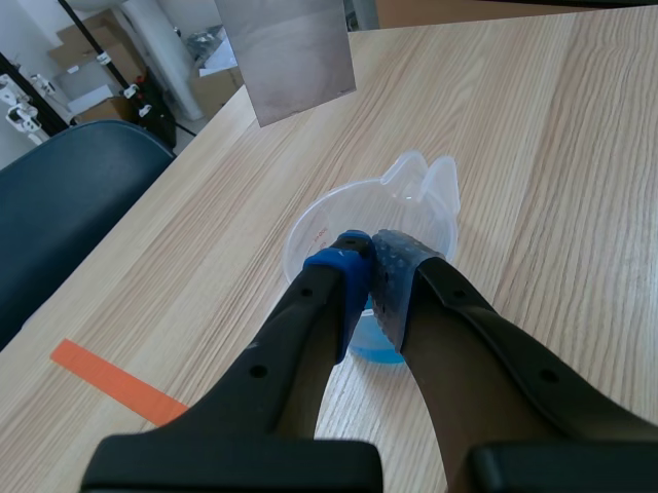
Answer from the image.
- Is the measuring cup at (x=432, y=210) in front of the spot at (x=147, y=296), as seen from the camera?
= Yes.
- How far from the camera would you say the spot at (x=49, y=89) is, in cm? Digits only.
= 155.4
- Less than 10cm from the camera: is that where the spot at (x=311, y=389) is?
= Yes.
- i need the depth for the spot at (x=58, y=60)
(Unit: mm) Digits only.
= 1962
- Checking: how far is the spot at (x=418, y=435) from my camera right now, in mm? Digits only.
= 226
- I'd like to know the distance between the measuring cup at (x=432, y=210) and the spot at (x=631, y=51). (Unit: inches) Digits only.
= 12.7
